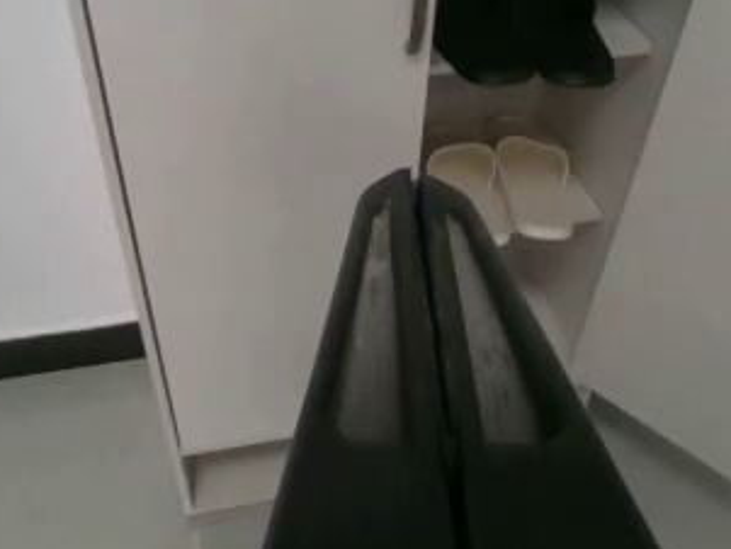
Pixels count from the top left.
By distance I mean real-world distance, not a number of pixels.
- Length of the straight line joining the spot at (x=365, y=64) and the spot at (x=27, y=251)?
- Approx. 526 mm.
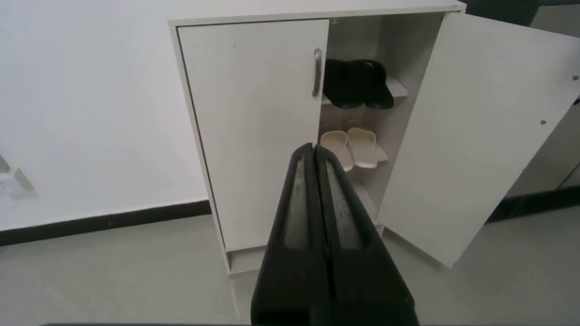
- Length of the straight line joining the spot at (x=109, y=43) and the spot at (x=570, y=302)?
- Approx. 1345 mm.
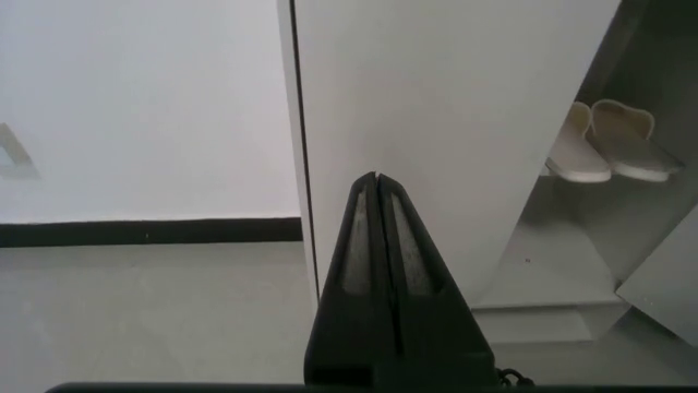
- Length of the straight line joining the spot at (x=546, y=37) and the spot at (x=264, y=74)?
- Approx. 371 mm.
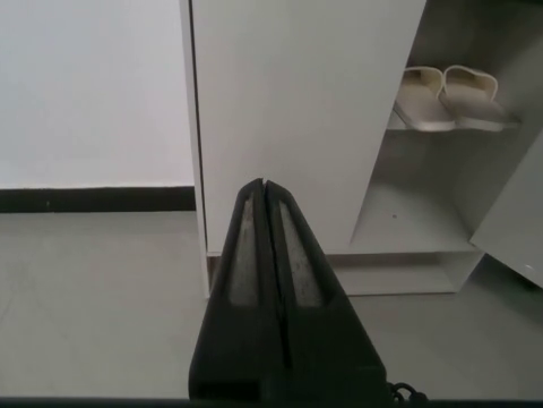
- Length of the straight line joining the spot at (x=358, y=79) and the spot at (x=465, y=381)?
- Approx. 489 mm.
